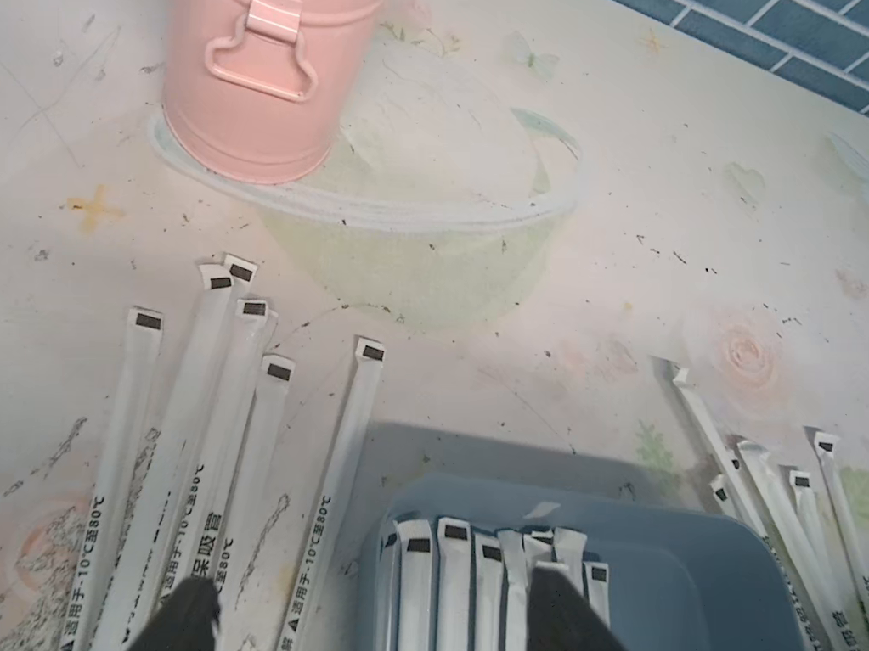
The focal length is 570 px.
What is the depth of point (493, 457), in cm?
26.8
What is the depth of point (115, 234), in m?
0.254
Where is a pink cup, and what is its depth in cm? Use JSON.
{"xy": [266, 32], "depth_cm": 21.1}
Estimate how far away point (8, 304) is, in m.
0.227
